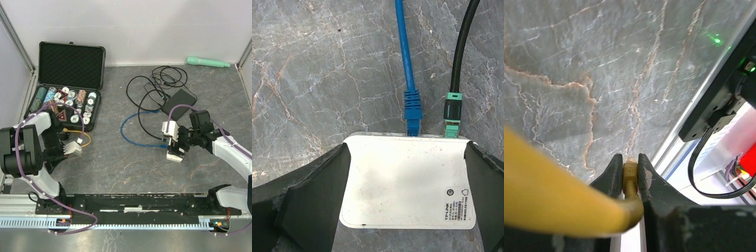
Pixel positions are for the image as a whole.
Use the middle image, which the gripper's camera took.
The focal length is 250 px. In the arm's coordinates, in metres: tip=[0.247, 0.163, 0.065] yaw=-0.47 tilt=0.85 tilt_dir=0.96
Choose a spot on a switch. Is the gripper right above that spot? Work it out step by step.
Switch: pixel (408, 180)
Going straight down, the gripper lands at: (400, 141)
Offset right in the picture ≈ 0.006 m
Offset up in the picture ≈ -0.029 m
Picture right, in the arm's axes = (cos(yaw), sin(yaw)) = (cos(-0.47), sin(-0.47)) = (0.892, -0.453)
Picture up, in the arm's axes = (-sin(yaw), cos(yaw)) = (0.453, 0.892)
Move = offset right · picture right + offset up · picture up = 0.006 · (0.892, -0.453) + (-0.029) · (0.453, 0.892) = (-0.008, -0.029) m
Target = tip + move = (0.247, 0.163) + (-0.008, -0.029) = (0.239, 0.134) m
Length of the move = √((-0.008)² + (-0.029)²) = 0.030 m
Lined up (within 0.02 m)? 0.030 ≥ 0.02, so no
